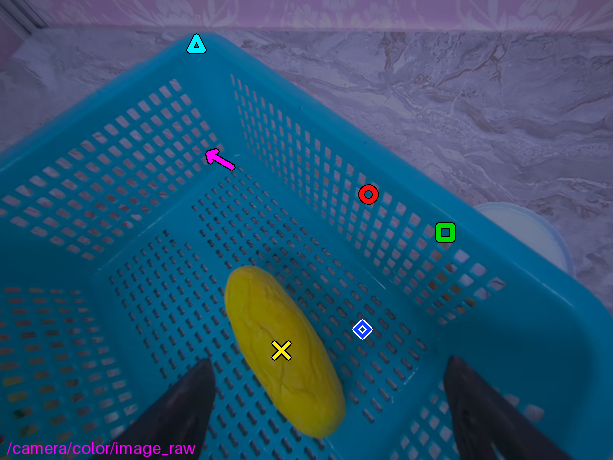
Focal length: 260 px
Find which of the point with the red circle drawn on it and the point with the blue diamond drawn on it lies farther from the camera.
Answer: the point with the blue diamond drawn on it
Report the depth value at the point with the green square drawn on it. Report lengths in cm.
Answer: approx. 13.9cm
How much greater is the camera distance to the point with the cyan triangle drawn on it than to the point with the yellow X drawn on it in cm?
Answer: approx. 5.2cm
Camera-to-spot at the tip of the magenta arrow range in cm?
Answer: approx. 28.5cm
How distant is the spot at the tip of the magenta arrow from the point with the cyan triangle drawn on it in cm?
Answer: approx. 9.4cm
